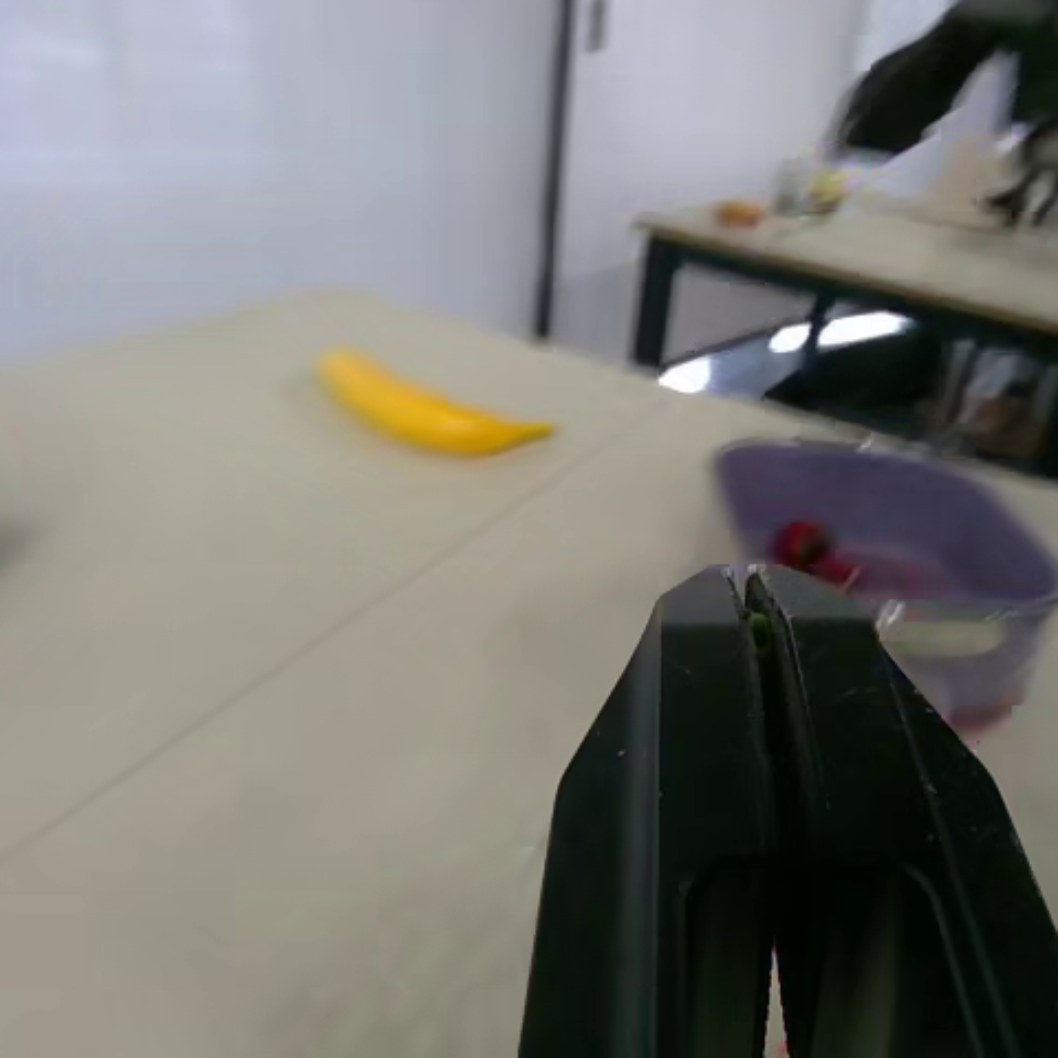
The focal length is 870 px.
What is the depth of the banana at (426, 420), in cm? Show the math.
Physical size ≈ 3.7 cm
Endpoints: (418, 444), (438, 392)
Size in the image = sqrt((438 - 418)^2 + (444 - 392)^2) = 56 px
Distance = focal length * physical size / size in the image = 870 * 3.7 / 56 = 57.5 cm
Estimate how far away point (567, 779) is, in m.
0.066
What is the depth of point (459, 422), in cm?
55.2
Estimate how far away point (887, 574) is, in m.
0.467
